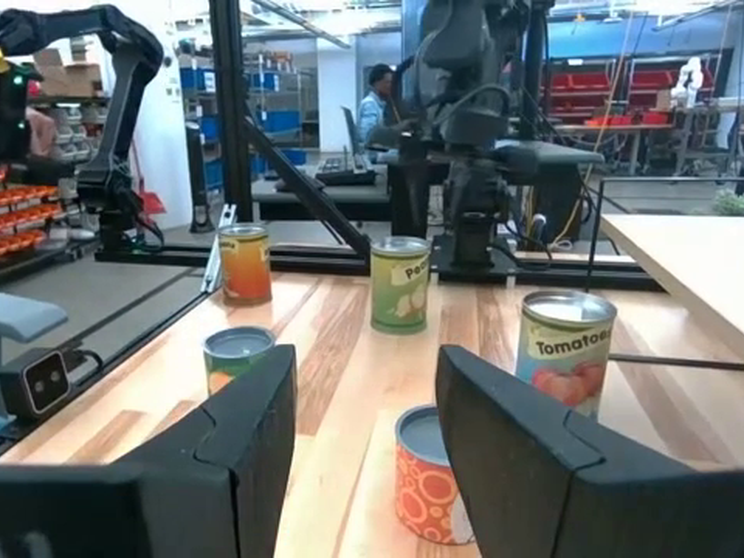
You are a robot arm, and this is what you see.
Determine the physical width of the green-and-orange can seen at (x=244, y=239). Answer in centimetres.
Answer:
6.2 cm
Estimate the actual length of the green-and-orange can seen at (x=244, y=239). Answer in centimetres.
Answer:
10.7 cm
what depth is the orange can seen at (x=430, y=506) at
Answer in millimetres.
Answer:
296 mm
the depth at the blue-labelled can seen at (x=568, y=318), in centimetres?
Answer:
36.8 cm
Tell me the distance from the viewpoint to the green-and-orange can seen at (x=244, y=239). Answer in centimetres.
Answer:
64.8 cm
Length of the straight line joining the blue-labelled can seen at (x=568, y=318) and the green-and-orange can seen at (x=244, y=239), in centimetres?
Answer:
40.5 cm
